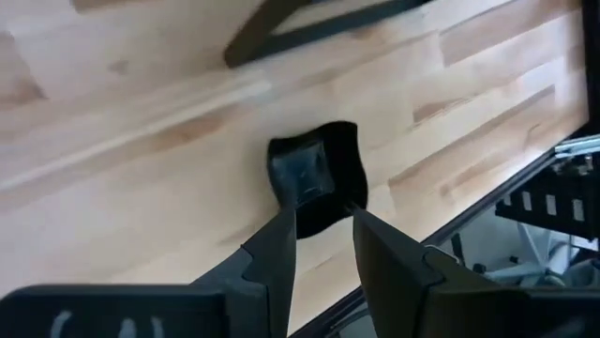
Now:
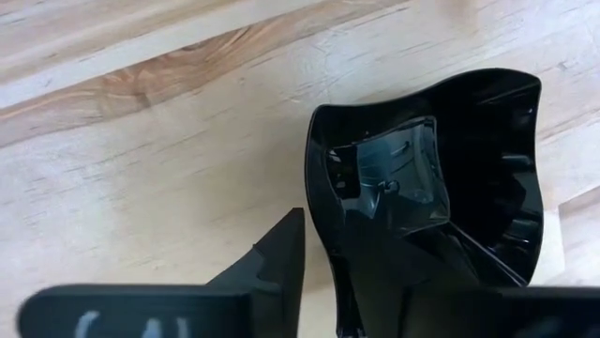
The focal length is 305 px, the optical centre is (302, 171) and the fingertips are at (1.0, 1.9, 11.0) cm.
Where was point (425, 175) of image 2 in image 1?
[317, 167]
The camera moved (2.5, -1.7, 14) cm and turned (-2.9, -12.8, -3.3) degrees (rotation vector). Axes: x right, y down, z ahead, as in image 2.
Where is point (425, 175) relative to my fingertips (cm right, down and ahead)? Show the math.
Same point in image 1: (317, 167)
Lens distortion: small
With the camera's turn undone = (317, 167) rotated by (2.9, 12.8, 3.3) degrees = (388, 154)
Parallax in x = 388 - 425 = -37 px
Pixels from centre = 388 - 302 = 86 px
Depth = (focal length * move right - pixels from centre * move ahead) / parallax = (305 * 2.5 - 86 * 14) / (-37) = (762.5 - 1204) / (-37) = -441.5 / (-37) = 11.9 cm
Right of the camera = (x - centre x) * depth / focal length = (425 - 302) * 11.9 / 305 = 4.8 cm
Down from the camera = (y - centre y) * depth / focal length = (175 - 171) * 11.9 / 305 = 0.2 cm
Offset = (right, down, depth) - fingertips = (4.8, 0.2, 11.9) - (1.0, 1.9, 11.0) = (3.8, -1.7, 0.9) cm
Between the fingers? maybe
